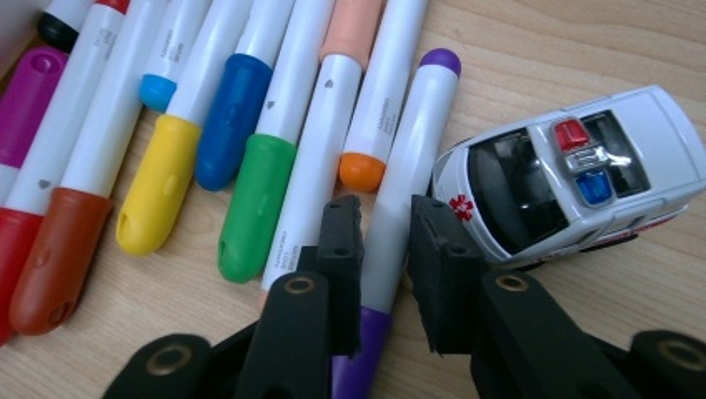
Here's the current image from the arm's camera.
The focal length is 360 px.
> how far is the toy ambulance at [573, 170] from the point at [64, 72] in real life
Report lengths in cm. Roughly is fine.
17 cm.
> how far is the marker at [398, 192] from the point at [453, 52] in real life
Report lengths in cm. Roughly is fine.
5 cm.
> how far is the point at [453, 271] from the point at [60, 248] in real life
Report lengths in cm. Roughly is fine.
12 cm.
